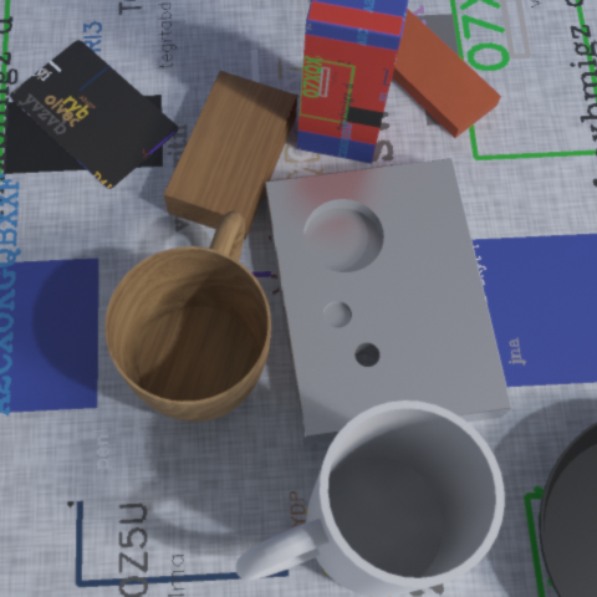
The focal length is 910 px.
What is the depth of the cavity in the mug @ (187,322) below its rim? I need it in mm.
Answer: 62
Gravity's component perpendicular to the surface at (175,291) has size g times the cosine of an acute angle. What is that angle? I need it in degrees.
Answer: 82
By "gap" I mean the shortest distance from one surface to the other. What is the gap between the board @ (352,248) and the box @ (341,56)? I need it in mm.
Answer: 12
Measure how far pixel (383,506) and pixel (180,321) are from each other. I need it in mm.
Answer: 136
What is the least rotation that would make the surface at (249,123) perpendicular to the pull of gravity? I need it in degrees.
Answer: 0
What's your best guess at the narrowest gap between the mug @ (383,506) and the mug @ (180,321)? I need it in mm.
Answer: 48
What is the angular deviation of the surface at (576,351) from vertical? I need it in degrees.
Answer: 90
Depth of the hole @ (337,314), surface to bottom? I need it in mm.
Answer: 5
